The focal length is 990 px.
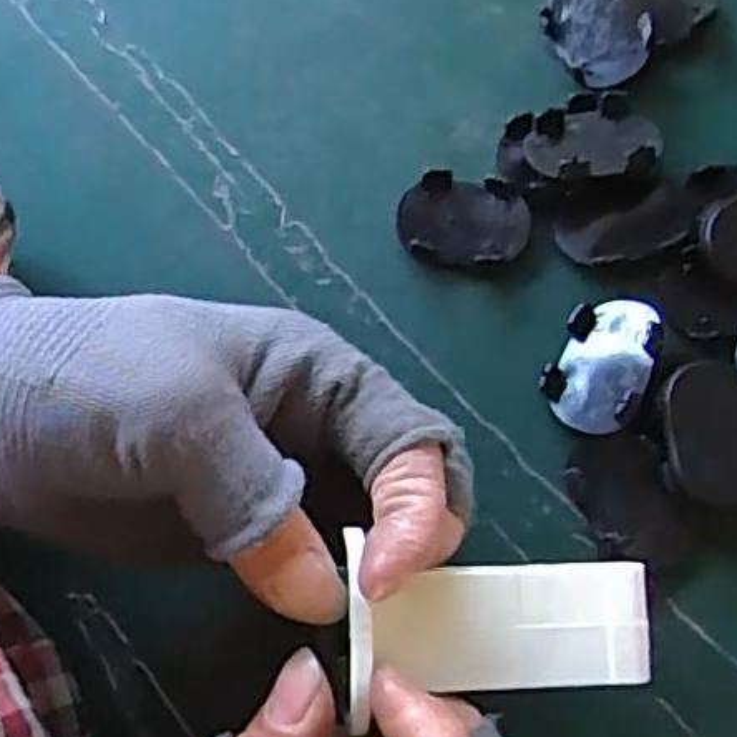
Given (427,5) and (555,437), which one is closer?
(555,437)

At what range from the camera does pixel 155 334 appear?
0.229 m

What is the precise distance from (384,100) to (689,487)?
16.4 centimetres

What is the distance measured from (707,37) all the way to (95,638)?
283 mm

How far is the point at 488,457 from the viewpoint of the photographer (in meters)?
0.307

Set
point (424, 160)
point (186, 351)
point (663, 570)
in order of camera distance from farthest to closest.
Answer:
point (424, 160) > point (663, 570) > point (186, 351)

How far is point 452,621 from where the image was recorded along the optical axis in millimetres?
240

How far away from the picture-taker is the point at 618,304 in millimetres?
311

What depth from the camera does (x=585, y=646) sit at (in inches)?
9.58

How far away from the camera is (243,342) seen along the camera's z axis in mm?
240

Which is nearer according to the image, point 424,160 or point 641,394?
point 641,394

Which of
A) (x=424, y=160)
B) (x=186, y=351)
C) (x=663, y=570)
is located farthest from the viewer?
(x=424, y=160)

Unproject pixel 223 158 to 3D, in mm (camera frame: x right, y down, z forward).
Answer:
(-49, -72, 335)

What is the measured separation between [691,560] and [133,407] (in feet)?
0.569

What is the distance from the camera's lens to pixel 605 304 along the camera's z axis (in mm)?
312

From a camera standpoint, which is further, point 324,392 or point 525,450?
point 525,450

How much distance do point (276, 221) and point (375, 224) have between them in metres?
0.034

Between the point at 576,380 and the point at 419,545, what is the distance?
0.339 feet

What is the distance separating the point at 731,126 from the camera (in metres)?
0.339

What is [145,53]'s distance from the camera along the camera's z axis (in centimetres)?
34.6

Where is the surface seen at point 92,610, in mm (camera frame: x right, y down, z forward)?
(-83, 72, 300)

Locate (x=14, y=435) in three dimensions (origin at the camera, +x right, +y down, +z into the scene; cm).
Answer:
(-7.8, 1.5, 22.0)

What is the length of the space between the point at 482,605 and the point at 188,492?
7.7 centimetres
